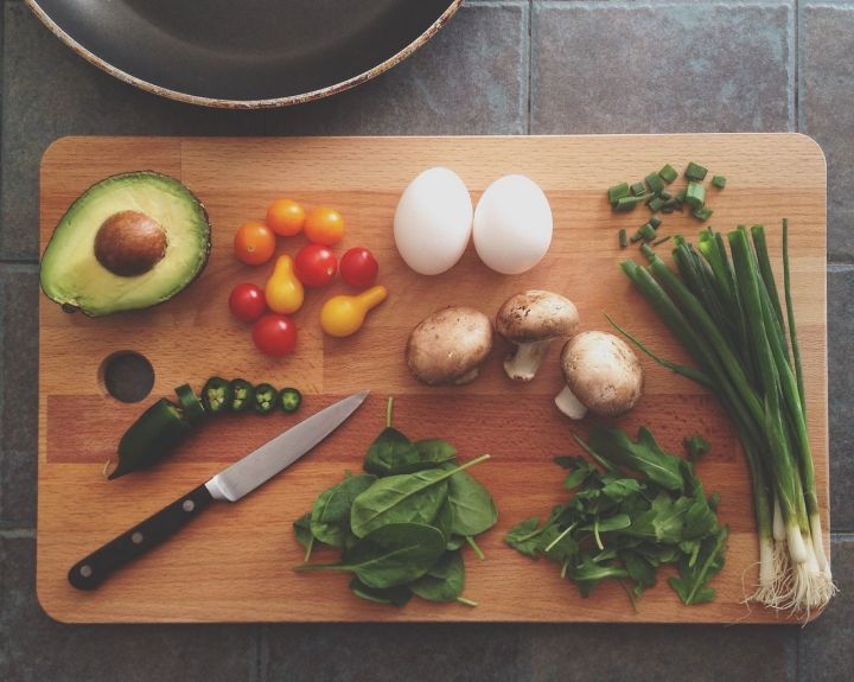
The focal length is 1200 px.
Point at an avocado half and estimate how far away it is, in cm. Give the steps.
Pixel: (126, 246)
Edge pixels: (42, 288), (203, 206)
Apparent size = √((203 − 42)² + (288 − 206)²) = 181 px
Physical size ≈ 9.5 cm
Distance = focal length × physical size / apparent size = 1200 × 9.5 / 181 = 63.0 cm
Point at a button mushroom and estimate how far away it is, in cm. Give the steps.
Pixel: (534, 329)
Edge pixels: (508, 375), (554, 293)
Apparent size = √((554 − 508)² + (375 − 293)²) = 94 px
Physical size ≈ 5.0 cm
Distance = focal length × physical size / apparent size = 1200 × 5.0 / 94 = 63.8 cm
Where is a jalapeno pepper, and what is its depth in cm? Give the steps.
Pixel: (151, 438)
Edge pixels: (109, 478), (179, 409)
Apparent size = √((179 − 109)² + (478 − 409)²) = 98 px
Physical size ≈ 5.4 cm
Distance = focal length × physical size / apparent size = 1200 × 5.4 / 98 = 66.1 cm
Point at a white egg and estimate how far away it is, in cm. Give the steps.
Pixel: (433, 221)
Edge pixels: (425, 274), (443, 169)
Apparent size = √((443 − 425)² + (274 − 169)²) = 107 px
Physical size ≈ 5.7 cm
Distance = focal length × physical size / apparent size = 1200 × 5.7 / 107 = 63.9 cm
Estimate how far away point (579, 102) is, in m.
0.703
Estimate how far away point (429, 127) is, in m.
0.701
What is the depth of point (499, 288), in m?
0.679
